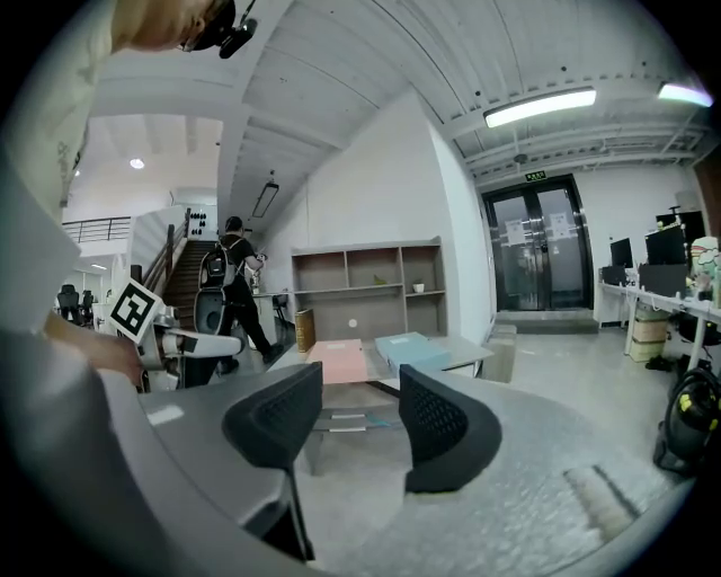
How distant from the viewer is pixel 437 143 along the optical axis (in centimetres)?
108.0

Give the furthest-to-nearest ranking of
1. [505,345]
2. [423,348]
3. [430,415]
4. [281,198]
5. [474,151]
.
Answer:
1. [281,198]
2. [474,151]
3. [505,345]
4. [423,348]
5. [430,415]

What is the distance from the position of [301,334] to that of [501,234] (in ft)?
12.26

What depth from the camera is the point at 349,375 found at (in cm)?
56.0

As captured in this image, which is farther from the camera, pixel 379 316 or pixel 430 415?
pixel 379 316

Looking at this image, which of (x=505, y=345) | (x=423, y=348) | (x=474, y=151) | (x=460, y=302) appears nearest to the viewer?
(x=423, y=348)

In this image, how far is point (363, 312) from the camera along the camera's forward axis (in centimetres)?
105.1

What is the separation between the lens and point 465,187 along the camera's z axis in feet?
5.08

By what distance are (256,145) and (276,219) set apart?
1.95 m

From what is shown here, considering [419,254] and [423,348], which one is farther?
[419,254]

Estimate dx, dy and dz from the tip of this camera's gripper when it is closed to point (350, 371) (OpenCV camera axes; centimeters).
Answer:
(-2.4, 26.2, 46.0)

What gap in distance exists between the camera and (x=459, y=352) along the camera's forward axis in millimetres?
696

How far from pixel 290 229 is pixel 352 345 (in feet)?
8.87

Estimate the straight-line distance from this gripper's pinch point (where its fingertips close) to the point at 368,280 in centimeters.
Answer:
94.8

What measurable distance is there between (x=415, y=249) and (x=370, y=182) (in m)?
0.88

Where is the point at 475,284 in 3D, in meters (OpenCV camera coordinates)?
(1.050, 0.014, 1.362)

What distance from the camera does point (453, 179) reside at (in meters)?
1.20

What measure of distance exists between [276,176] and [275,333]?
245.5 cm

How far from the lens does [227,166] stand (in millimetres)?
1604

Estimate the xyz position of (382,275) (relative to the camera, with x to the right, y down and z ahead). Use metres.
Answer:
(0.143, -0.046, 1.052)

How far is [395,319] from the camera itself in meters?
1.05

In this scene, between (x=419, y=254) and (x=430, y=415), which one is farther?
(x=419, y=254)

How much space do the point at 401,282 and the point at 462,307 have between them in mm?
475

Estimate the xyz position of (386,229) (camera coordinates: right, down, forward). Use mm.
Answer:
(224, -438, 1345)

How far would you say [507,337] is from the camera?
1454mm

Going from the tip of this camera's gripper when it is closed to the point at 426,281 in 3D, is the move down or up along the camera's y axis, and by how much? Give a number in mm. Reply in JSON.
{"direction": "up", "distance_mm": 65}

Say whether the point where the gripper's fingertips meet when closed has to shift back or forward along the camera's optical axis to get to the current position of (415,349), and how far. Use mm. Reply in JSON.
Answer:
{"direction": "forward", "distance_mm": 574}
